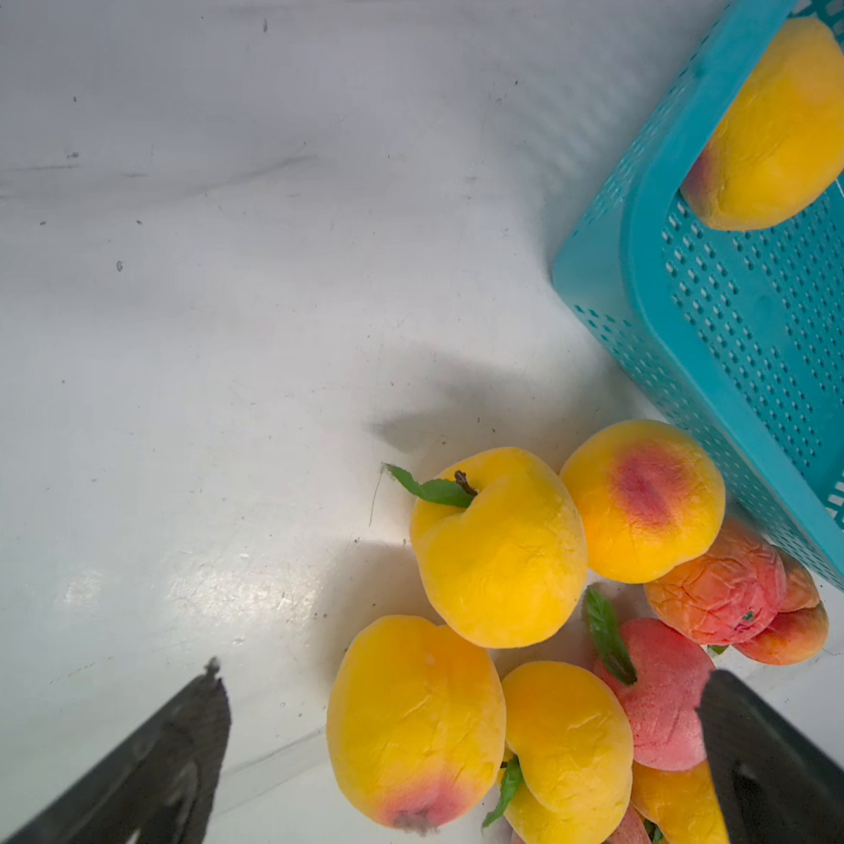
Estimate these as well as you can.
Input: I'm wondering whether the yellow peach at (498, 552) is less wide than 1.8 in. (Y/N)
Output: N.
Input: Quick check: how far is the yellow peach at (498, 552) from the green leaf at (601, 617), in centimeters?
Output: 14.8
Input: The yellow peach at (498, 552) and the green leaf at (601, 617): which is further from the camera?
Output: green leaf
